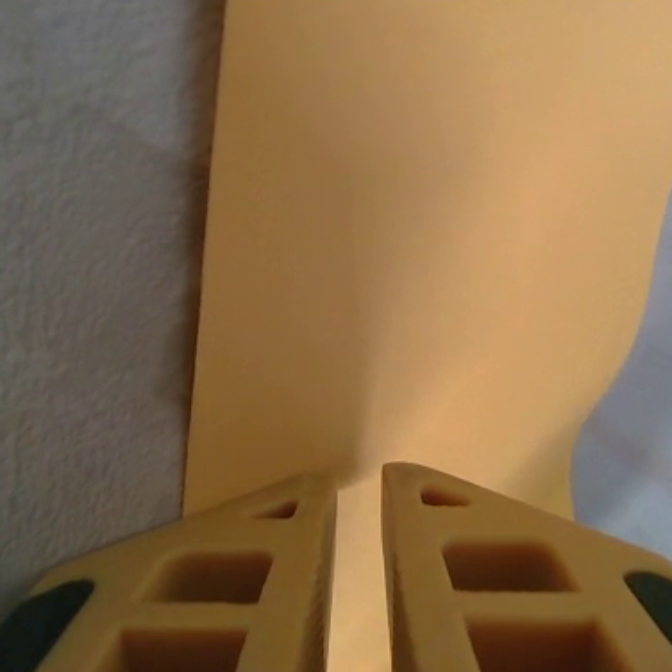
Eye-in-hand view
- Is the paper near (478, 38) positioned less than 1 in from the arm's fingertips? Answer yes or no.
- no
